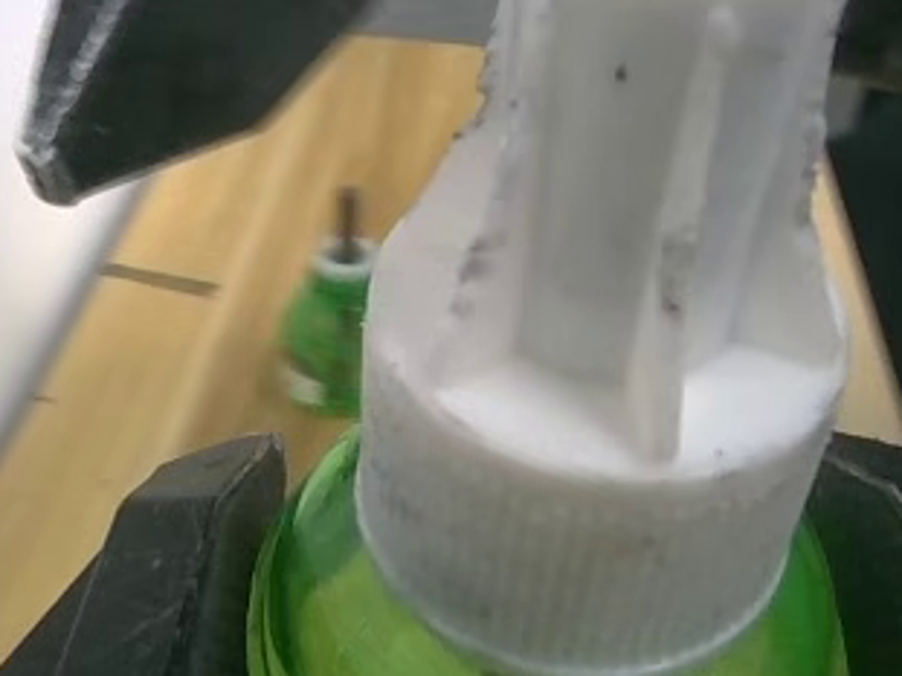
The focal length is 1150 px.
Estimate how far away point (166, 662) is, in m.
0.064
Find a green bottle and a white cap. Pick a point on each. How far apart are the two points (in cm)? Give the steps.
Green bottle: pixel (549, 668), depth ≈ 6.4 cm
White cap: pixel (607, 349), depth ≈ 5.7 cm
Difference across the image ≈ 1.8 cm
Depth difference = 6.4 - 5.7 = 0.7 cm
Straight-line distance = sqrt(difference across the image^2 + depth difference^2) = sqrt(1.8^2 + 0.7^2) = 1.9 cm
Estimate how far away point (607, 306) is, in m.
0.056
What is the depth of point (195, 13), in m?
0.091
